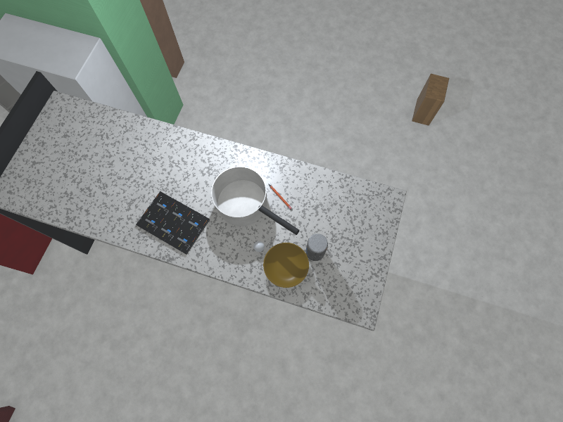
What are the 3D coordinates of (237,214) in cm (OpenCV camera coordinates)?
(-16.9, 1.5, 148.7)

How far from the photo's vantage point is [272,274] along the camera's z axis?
4.592 ft

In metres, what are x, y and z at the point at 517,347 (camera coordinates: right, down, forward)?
(1.294, 0.746, 2.118)

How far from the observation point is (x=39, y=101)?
1631 mm

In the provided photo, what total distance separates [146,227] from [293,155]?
50.47 inches

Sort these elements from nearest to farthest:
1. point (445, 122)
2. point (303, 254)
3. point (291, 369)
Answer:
1. point (303, 254)
2. point (291, 369)
3. point (445, 122)

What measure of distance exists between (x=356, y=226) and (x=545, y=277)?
1.501 m

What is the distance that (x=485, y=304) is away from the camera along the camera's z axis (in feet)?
7.201

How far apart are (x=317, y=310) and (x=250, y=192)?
0.516 meters

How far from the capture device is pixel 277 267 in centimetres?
141.7

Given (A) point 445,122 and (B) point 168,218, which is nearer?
(B) point 168,218

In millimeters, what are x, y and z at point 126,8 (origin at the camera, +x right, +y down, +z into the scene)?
(-715, -932, 1781)

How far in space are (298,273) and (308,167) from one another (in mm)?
437

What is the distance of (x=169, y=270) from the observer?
2.276m

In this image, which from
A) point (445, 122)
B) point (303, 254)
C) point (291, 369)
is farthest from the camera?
point (445, 122)

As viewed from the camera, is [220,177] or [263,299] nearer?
[220,177]

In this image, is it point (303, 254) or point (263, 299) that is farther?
point (263, 299)

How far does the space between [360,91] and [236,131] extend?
90.6 centimetres

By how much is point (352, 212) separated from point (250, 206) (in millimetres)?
395

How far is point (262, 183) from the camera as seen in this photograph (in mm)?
1442

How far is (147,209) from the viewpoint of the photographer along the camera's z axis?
1.491m

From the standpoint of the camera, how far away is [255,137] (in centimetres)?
257.1

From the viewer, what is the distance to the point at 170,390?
2059 millimetres
